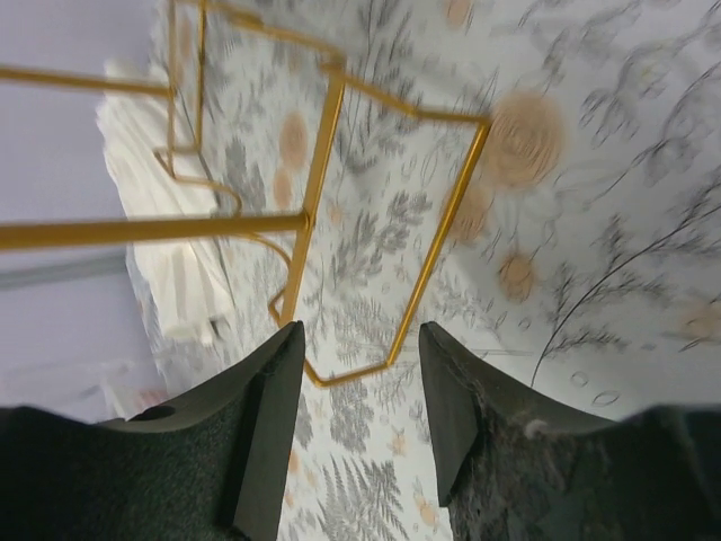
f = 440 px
### The white cloth seen at x=184, y=273, left or right of the fingertips, and how much? Measure in inches. Use signs: + is right.
-7.6

### How much approach distance remains between the fingertips and the white cloth seen at x=184, y=273? Measure in inches.
8.7

